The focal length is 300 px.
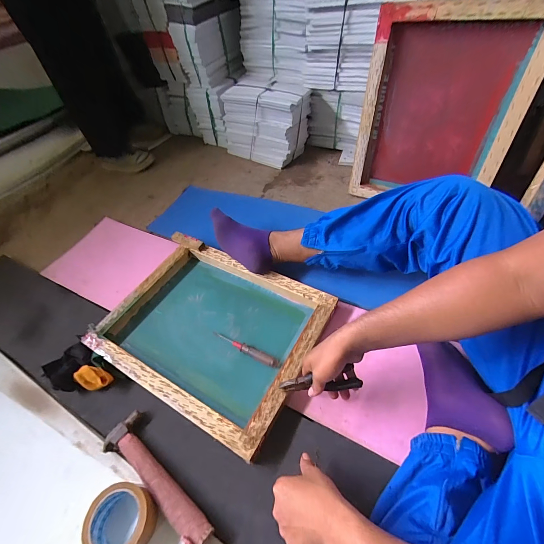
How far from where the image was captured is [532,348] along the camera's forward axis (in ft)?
1.47

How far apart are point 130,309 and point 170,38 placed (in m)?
0.95

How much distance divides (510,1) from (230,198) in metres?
0.76

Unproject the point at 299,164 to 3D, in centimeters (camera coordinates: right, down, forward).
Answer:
(10.2, -40.2, 110.5)

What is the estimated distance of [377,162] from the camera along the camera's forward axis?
906 millimetres

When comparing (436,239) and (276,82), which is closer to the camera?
(436,239)

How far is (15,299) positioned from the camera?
80.9 cm

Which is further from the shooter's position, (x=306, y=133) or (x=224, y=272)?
(x=306, y=133)

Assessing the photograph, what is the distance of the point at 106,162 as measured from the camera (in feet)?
3.76

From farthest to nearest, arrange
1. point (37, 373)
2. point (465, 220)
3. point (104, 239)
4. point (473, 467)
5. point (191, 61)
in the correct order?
point (191, 61) → point (104, 239) → point (37, 373) → point (465, 220) → point (473, 467)

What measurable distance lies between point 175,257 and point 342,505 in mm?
660

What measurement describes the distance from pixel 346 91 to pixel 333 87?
0.05 meters

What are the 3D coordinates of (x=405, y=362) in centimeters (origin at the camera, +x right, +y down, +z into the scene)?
(26.9, 18.3, 59.6)

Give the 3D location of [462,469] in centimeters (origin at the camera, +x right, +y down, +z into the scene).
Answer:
(27.4, 28.4, 42.6)

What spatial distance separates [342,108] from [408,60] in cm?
31.1

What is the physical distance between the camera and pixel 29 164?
1211mm

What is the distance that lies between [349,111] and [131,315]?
0.94m

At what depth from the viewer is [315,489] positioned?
0.39 m

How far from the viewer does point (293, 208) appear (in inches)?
37.04

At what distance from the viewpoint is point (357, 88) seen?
3.104 feet

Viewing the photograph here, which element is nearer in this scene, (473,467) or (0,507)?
(473,467)

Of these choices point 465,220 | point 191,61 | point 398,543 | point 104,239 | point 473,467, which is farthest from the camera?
point 191,61

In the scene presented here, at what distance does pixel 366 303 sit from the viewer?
2.402 feet
